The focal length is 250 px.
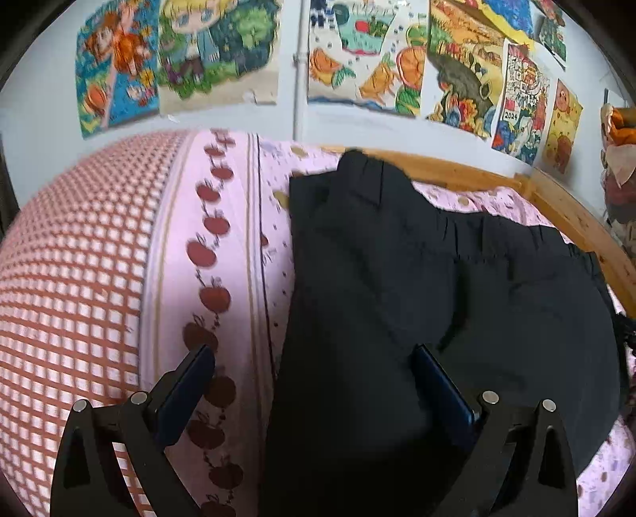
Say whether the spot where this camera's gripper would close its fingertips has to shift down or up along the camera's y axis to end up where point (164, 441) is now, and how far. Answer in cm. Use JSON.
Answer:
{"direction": "down", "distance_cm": 1.7}

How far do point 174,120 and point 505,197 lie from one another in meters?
0.718

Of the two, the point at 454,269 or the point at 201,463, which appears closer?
the point at 201,463

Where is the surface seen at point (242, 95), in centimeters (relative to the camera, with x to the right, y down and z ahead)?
(-14.3, -35.9, 37.7)

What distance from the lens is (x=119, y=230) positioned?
106 millimetres

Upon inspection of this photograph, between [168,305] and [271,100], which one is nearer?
[168,305]

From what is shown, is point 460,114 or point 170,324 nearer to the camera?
point 170,324

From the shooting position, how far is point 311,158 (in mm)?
241

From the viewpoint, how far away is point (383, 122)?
45.5 centimetres

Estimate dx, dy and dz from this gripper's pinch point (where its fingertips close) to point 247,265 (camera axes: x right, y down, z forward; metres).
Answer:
(-0.040, -0.041, 0.014)

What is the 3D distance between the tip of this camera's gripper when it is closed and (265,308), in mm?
33

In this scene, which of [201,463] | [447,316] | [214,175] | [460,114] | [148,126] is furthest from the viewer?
[460,114]

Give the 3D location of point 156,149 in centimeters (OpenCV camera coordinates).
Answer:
(-12.7, -10.2, 15.0)

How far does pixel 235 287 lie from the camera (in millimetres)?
133

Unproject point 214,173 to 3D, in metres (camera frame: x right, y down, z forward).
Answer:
(-0.074, -0.076, 0.161)

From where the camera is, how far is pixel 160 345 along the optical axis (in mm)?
96

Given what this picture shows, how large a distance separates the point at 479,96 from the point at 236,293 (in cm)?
71.5

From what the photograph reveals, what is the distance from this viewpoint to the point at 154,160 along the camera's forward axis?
0.467 feet

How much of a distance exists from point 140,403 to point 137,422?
0.40 inches

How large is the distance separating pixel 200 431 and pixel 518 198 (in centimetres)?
63.0

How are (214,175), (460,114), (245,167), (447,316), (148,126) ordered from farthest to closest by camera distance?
(460,114), (148,126), (245,167), (214,175), (447,316)

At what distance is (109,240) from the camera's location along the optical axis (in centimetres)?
10.1

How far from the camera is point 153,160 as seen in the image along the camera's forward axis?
142 millimetres

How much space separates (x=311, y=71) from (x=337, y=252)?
0.446m

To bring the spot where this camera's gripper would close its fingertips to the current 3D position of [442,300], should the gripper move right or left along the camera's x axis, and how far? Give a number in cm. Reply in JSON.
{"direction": "right", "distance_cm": 8.0}

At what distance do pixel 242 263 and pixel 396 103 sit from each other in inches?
20.42

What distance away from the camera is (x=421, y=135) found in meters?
0.479
